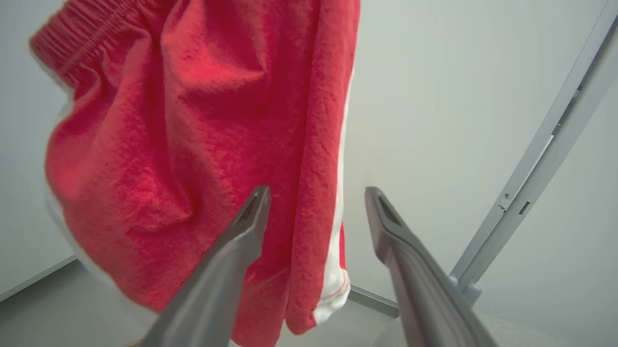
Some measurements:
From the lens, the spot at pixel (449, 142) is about 0.557 metres away.
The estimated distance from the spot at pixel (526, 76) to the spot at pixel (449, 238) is 0.406 metres.
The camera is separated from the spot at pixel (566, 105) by 0.474 metres.
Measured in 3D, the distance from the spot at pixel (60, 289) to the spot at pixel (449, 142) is 1.094 metres.
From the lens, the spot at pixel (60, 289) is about 0.614 metres away.
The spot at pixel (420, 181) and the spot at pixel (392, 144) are 0.119 metres apart.
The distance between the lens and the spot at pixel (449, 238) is 0.626 metres.
